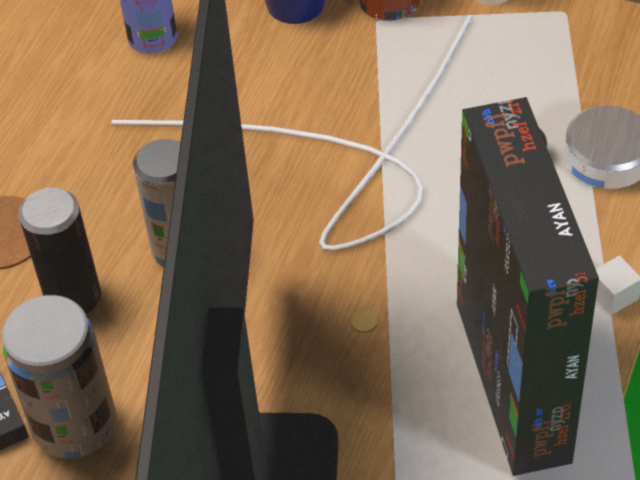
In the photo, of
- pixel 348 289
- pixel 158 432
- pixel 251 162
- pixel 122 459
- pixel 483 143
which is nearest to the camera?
pixel 158 432

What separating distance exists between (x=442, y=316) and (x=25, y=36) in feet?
1.885

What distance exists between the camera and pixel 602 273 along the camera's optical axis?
1.477 meters

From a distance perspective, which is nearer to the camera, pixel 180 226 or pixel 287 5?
pixel 180 226

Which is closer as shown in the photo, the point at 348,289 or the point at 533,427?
the point at 533,427

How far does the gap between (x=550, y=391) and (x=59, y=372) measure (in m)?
0.394

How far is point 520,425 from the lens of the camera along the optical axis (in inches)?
52.19

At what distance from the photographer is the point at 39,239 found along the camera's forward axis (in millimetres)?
1419

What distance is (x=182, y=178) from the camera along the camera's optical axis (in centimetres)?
107.2

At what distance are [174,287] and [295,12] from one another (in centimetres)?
75.5

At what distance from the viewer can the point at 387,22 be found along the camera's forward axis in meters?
1.735

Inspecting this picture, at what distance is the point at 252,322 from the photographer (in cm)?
150.3

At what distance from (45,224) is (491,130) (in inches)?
15.83

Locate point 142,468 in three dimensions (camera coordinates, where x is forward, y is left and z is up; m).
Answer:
(0.938, 0.102, -0.131)

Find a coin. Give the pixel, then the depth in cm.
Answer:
(364,321), 149.5 cm

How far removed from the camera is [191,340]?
1095mm

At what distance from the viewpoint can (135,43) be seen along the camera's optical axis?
1.711 meters

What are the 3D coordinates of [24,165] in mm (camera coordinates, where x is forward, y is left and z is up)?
(1636, 296, 75)
